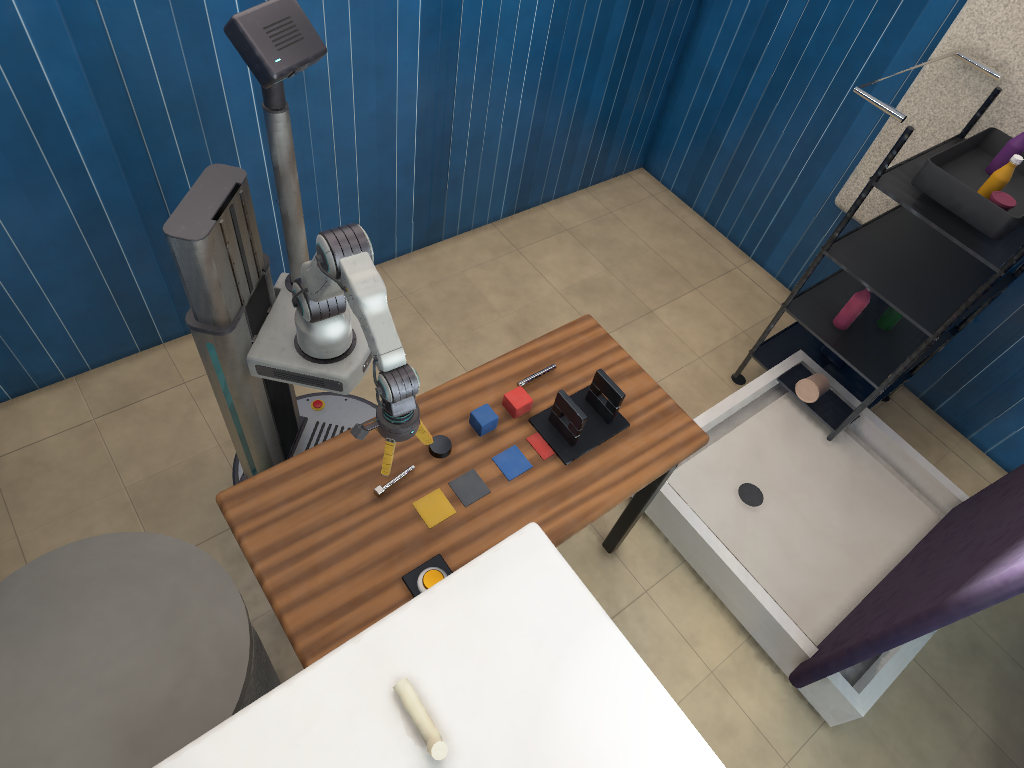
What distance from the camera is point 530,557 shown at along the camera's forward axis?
51.76 inches

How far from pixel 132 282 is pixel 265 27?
1520mm

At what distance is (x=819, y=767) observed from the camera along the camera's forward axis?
2.06 meters

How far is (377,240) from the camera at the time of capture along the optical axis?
9.706ft

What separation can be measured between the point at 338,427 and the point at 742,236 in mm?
2436

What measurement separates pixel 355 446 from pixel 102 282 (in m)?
1.36

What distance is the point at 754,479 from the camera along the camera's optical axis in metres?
2.52

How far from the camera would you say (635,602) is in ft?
7.50

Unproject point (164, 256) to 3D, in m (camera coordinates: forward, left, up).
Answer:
(2.350, 1.260, 0.462)

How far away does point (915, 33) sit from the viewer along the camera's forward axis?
2.49m

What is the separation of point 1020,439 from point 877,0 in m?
1.92

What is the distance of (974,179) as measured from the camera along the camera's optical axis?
2.17 m

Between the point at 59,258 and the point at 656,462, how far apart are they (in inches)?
78.83

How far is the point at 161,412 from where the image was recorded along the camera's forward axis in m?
2.45

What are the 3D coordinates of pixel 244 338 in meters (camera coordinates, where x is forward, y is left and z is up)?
(1.564, 0.646, 0.110)

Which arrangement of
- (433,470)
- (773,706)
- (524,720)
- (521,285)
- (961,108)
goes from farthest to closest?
(521,285) → (961,108) → (773,706) → (433,470) → (524,720)

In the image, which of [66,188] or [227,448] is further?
[227,448]

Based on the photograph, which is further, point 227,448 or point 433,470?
point 227,448

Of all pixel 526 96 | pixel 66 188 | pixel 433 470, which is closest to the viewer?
pixel 433 470

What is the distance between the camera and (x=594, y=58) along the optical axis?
2967 mm

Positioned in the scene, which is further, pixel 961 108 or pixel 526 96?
pixel 526 96

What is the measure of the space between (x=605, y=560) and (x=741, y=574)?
0.47m

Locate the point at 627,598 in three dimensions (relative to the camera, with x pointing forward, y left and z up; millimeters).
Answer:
(2291, -408, -758)
